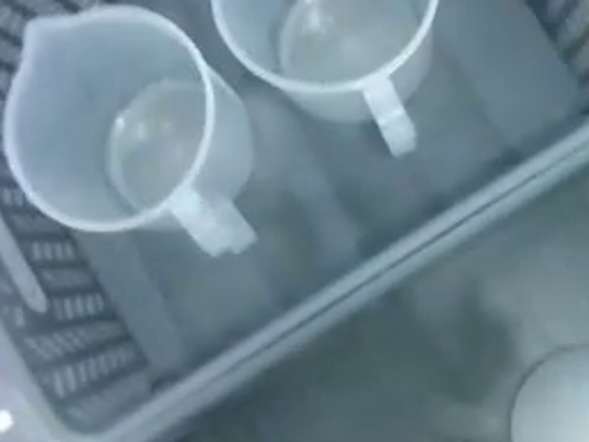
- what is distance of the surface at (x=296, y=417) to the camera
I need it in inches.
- The depth is 17.2 inches.
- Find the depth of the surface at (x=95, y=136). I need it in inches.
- 17.5 inches, roughly.
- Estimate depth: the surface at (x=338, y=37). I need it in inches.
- Roughly 17.6 inches from the viewpoint.
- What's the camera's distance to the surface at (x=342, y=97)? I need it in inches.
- It's roughly 13.8 inches from the lens.
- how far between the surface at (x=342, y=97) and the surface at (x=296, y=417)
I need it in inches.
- The distance is about 7.1 inches.
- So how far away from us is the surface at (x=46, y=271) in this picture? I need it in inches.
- I'd say 16.1 inches.
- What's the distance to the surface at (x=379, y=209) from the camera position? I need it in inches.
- Maybe 17.3 inches.
